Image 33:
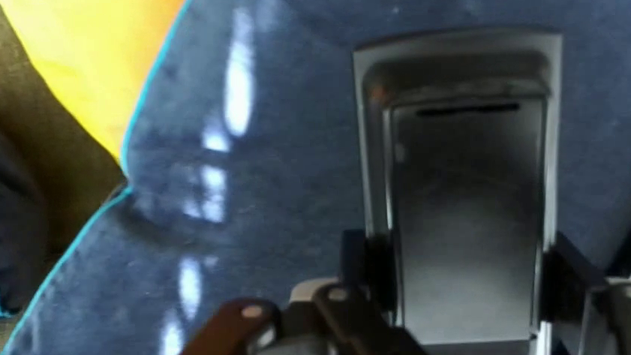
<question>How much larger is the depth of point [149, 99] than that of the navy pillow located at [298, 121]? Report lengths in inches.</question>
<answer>About 1.3 inches.</answer>
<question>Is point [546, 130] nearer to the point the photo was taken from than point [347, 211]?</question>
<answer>Yes.</answer>
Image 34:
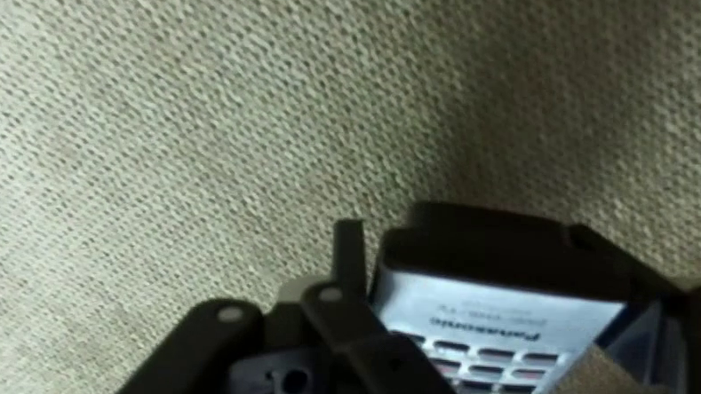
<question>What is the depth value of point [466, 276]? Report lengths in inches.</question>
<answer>About 5.4 inches.</answer>
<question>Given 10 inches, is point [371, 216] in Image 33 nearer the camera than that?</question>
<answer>Yes.</answer>
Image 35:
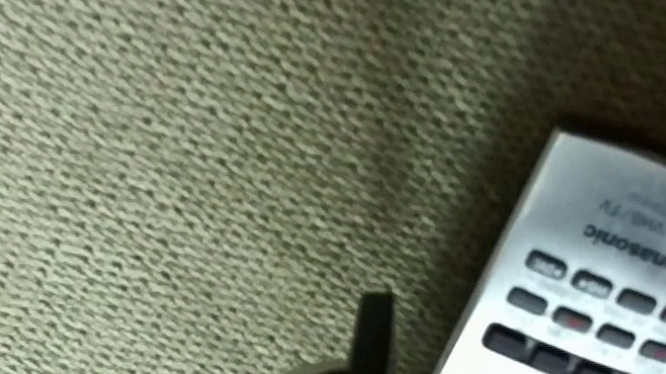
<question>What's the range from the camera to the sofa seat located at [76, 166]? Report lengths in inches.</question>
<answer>About 6.9 inches.</answer>
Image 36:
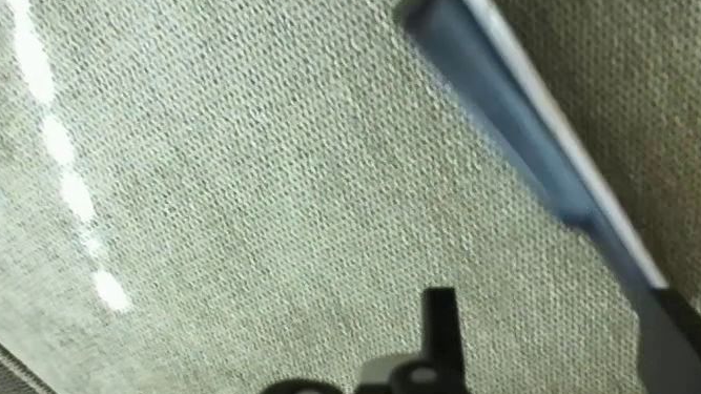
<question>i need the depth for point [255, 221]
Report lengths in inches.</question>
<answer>About 13.9 inches.</answer>
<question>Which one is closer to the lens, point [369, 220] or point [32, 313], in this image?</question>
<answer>Point [369, 220].</answer>
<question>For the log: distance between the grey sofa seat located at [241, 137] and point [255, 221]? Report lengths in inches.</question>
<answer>About 1.7 inches.</answer>
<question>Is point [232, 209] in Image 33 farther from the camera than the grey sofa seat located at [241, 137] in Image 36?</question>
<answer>No.</answer>
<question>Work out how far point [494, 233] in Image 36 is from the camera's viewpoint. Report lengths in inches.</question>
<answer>About 12.9 inches.</answer>
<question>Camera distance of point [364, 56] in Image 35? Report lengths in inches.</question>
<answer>About 6.3 inches.</answer>
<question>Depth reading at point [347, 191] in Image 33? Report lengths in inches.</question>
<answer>About 8.4 inches.</answer>
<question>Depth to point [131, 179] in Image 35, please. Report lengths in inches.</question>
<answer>About 6.9 inches.</answer>
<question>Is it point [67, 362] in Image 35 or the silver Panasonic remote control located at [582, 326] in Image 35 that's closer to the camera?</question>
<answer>The silver Panasonic remote control located at [582, 326] in Image 35.</answer>
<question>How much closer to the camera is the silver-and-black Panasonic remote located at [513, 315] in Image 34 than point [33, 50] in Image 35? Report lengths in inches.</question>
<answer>1.1 inches.</answer>
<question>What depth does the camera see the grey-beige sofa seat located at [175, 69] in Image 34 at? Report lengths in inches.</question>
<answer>About 7.5 inches.</answer>
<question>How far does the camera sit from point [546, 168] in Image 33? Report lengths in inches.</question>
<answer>About 5.2 inches.</answer>
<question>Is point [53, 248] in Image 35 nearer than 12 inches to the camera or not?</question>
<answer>Yes.</answer>
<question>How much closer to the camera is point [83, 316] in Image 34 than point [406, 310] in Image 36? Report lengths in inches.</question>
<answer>4.3 inches.</answer>
